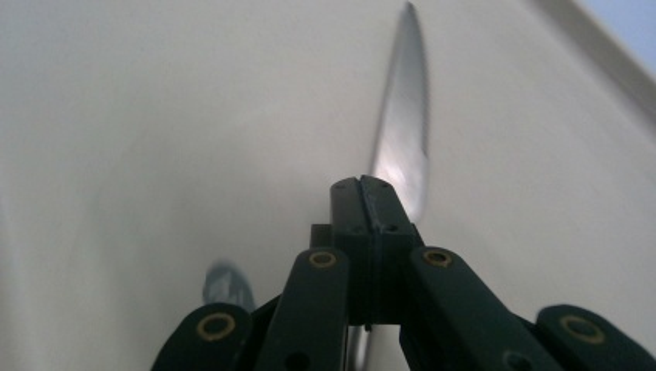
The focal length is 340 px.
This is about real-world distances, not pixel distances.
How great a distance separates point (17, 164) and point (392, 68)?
0.598 feet

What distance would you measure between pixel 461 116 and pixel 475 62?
0.091 ft

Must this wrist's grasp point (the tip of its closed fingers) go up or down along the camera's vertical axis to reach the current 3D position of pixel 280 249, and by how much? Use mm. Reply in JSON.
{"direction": "down", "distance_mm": 19}

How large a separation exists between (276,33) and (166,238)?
107 mm

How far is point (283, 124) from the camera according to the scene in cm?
14.7

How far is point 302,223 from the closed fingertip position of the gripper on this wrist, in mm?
30

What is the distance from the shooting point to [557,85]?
14.2 centimetres

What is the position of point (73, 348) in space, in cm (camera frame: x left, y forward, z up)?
(9.8, 12.9, -6.3)

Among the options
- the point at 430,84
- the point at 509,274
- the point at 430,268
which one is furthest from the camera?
the point at 430,84

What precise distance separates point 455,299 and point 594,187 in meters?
0.109

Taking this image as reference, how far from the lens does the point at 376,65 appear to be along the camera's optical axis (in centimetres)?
15.1

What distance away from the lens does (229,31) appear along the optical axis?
0.167 meters

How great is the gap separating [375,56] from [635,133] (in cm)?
11.0

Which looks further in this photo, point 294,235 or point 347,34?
point 347,34

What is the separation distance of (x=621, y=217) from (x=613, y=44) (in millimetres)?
72

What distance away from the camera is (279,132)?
0.479 ft

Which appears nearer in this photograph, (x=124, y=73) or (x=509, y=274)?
(x=509, y=274)

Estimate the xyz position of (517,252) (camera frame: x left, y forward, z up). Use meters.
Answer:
(-0.071, 0.125, -0.025)

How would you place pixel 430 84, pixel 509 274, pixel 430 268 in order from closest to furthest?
1. pixel 430 268
2. pixel 509 274
3. pixel 430 84

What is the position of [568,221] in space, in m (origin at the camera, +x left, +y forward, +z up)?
(-0.091, 0.127, -0.014)

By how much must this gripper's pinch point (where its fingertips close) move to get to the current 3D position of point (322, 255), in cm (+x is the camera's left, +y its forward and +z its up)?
(1.0, -4.0, -0.9)

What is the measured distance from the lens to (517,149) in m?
0.136

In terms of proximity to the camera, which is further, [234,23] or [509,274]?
[234,23]

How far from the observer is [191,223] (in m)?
0.139

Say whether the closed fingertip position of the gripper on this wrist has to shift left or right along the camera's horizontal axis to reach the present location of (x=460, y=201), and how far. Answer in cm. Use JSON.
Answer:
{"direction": "right", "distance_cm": 4.3}

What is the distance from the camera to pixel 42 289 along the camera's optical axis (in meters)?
0.137

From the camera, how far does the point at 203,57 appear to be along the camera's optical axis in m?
0.164
